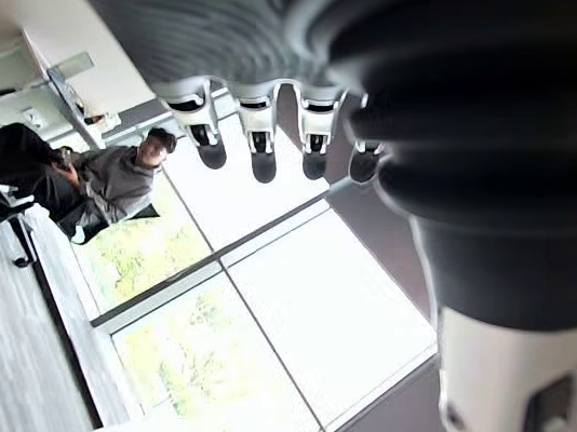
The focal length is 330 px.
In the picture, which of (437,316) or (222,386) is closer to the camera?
(437,316)

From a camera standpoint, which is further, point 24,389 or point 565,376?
point 24,389

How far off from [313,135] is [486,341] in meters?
0.125

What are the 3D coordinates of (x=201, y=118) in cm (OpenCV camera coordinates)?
(-3.7, -4.2, 14.2)

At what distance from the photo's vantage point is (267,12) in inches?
2.60

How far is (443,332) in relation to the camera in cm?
6.7

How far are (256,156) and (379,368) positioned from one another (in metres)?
2.160

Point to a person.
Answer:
[108,181]

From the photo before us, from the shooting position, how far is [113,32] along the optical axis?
78mm

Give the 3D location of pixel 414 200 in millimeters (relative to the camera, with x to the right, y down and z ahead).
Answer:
(23, -3, 60)

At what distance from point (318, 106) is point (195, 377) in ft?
7.477

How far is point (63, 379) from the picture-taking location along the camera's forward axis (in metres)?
1.644

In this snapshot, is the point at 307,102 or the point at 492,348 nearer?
the point at 492,348

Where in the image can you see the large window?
(270, 312)

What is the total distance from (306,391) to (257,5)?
7.351 ft

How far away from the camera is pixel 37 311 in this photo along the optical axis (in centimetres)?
175.3

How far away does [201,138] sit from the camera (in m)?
0.163

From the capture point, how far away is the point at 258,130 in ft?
0.543

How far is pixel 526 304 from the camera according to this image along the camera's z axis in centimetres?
5.2
